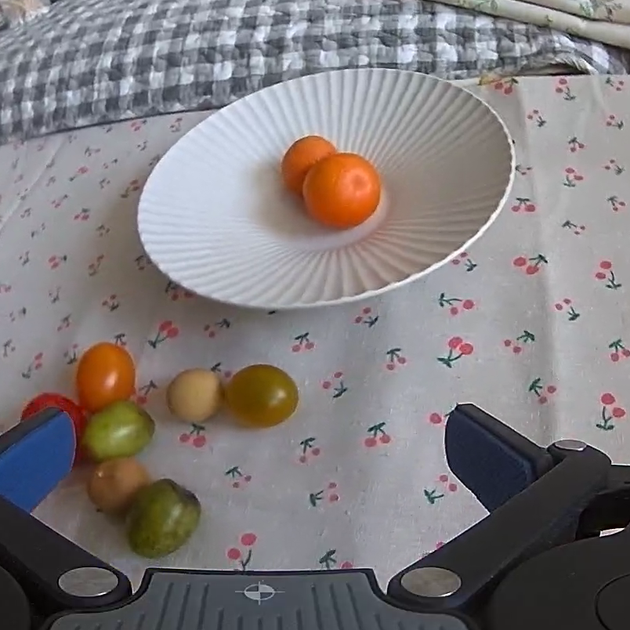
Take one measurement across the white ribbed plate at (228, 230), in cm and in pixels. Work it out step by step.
True size ≈ 20.9 cm
Edges: (139, 233), (513, 147)
Apparent size = √((513 - 139)² + (233 - 147)²) = 384 px
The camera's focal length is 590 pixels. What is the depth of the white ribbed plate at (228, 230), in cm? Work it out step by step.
Distance from the camera = focal length × true size / apparent size = 590 × 20.9 / 384 = 32.1 cm
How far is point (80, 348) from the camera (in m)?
0.326
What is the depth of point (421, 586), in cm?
5.6
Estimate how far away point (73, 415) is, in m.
0.262
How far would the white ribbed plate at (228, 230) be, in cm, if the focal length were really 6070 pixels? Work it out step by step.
Distance from the camera = focal length × true size / apparent size = 6070 × 20.9 / 384 = 330.4 cm
